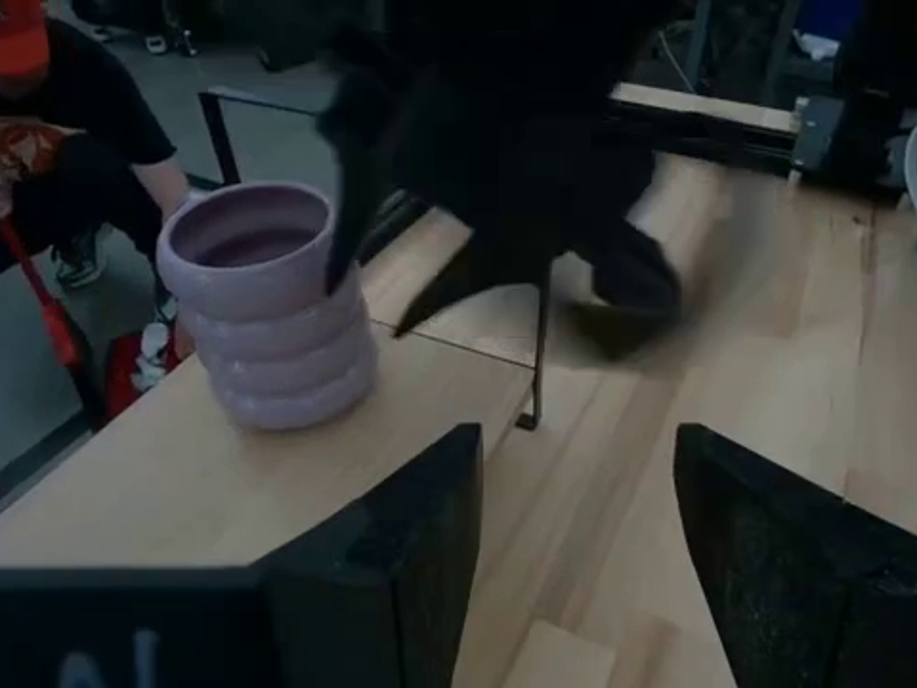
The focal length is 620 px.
> Along the gripper's pointing direction, would the far-edge lilac mug lie beyond a 300 mm advance? Write 1 for yes and 0 for no.
0
> From the wrist camera view, is the far-edge lilac mug on the gripper's left side? Write 1 for yes and 0 for no.
1
